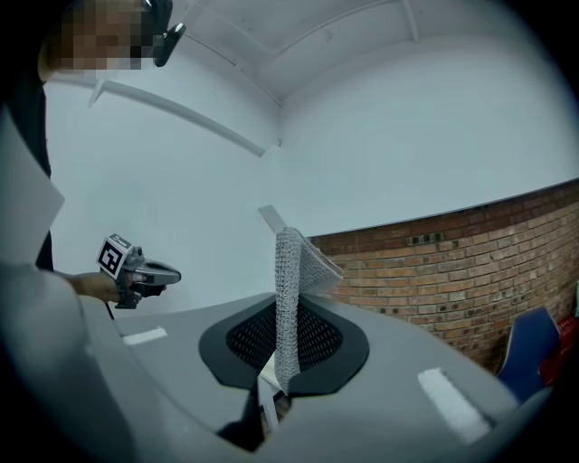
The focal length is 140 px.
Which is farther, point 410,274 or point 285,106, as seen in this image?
point 285,106

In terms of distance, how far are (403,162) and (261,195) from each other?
0.899 metres

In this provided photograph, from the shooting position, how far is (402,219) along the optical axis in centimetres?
56.6

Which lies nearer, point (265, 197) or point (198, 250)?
point (198, 250)

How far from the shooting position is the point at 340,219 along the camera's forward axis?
30.76 inches

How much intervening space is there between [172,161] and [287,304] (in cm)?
88.0

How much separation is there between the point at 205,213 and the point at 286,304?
29.91 inches

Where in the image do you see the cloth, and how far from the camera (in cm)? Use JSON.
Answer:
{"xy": [290, 290], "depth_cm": 8.2}

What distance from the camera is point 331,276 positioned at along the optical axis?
10.6cm

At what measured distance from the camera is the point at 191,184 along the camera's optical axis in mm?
628

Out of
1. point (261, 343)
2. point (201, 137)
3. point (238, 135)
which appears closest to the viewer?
point (261, 343)

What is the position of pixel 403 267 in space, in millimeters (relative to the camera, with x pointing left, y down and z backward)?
(-651, 224, -638)

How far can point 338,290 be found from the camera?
34.19 inches

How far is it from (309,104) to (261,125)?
51.2 centimetres

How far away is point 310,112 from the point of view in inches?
39.82

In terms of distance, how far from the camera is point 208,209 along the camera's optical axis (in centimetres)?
69.1

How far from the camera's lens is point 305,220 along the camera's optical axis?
943 mm

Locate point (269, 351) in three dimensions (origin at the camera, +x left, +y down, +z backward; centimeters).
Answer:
(1.5, 8.8, -7.7)
